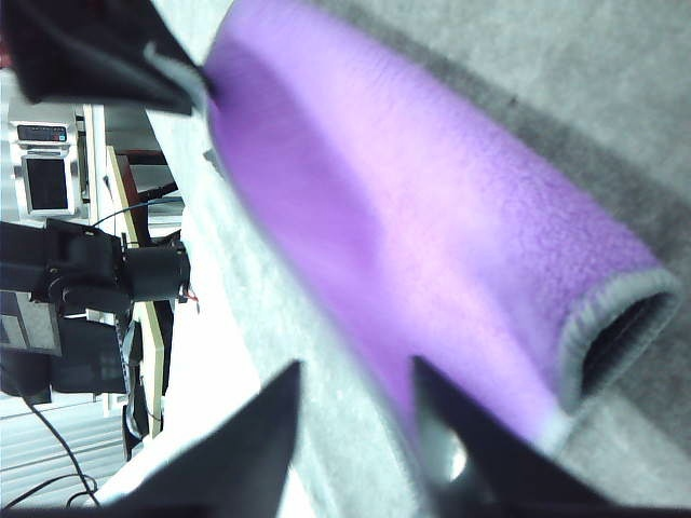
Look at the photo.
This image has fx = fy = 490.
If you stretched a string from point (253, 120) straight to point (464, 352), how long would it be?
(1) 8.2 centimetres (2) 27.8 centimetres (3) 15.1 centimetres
3

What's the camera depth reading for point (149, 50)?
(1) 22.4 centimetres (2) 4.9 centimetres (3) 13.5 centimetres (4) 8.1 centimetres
1

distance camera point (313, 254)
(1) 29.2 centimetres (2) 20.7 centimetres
2

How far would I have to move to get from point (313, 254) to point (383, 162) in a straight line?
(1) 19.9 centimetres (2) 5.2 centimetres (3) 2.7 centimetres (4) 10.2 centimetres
2

